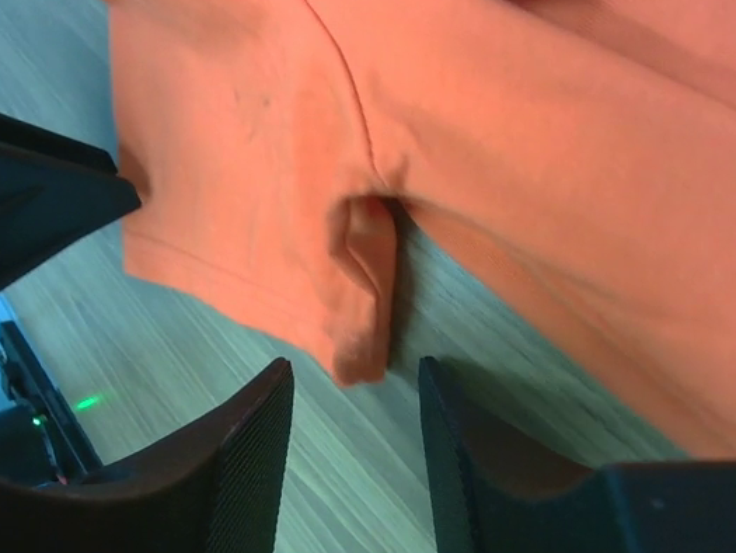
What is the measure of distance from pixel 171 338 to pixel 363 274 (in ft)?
0.42

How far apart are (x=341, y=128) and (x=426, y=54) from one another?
2.9 cm

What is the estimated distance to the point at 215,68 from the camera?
174 mm

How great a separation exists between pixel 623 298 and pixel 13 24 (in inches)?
12.56

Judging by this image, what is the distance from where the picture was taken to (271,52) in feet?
0.50

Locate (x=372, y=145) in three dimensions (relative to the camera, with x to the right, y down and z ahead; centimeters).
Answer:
(0.1, -2.9, 12.5)

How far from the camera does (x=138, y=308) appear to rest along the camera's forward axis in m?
0.25

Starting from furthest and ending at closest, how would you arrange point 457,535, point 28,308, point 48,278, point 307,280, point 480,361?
point 28,308, point 48,278, point 307,280, point 480,361, point 457,535

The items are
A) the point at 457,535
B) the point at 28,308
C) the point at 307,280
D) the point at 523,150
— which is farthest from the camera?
the point at 28,308

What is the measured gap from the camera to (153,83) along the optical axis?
0.20 meters

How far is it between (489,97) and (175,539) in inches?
3.51

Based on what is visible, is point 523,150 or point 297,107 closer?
point 523,150

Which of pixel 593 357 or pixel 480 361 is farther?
pixel 480 361

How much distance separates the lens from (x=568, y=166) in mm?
98

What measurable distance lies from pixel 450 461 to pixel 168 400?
0.647 ft

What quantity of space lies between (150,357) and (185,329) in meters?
0.04

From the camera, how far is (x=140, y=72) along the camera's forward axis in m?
0.20

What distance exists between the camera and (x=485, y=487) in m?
0.07

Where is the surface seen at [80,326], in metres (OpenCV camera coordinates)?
(-0.161, 0.028, 0.310)

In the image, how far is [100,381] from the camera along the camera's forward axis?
30.9 centimetres

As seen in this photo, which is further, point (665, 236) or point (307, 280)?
point (307, 280)

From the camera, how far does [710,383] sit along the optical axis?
94 mm

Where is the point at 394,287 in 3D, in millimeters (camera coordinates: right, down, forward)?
(7, 3, 148)
